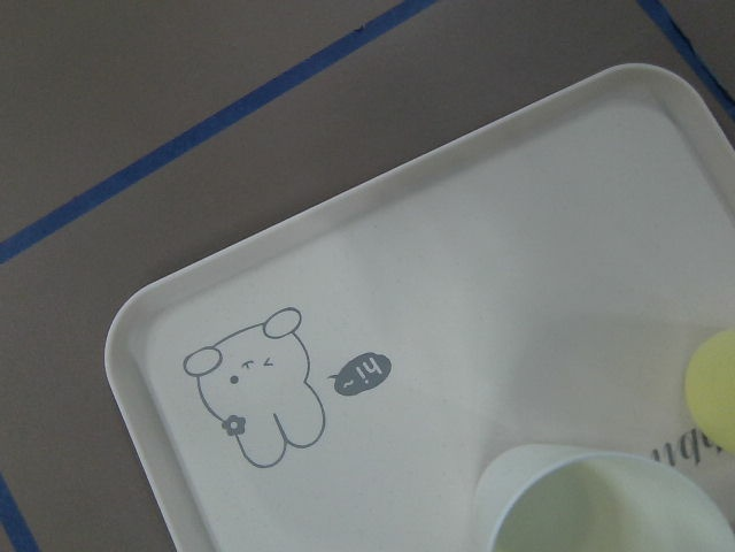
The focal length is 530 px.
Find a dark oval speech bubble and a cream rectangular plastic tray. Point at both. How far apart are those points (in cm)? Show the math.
Dark oval speech bubble: pixel (369, 368), depth ≈ 25.0 cm
Cream rectangular plastic tray: pixel (534, 273), depth ≈ 25.5 cm
Gap across the image ≈ 9.1 cm
Depth gap = 25.5 - 25.0 = 0.5 cm
Straight-line distance = sqrt(gap across the image^2 + depth gap^2) = sqrt(9.1^2 + 0.5^2) = 9.1 cm
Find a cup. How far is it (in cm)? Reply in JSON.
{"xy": [547, 497], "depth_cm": 23.8}
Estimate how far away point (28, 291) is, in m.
0.26
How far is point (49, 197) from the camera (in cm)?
26.8
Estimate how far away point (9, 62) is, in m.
0.28
